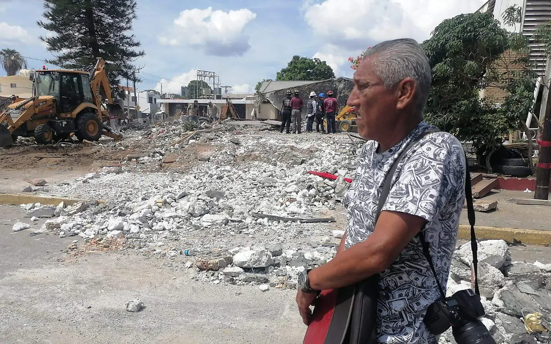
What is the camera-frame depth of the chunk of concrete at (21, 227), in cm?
551.2
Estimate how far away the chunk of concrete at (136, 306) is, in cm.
329.5
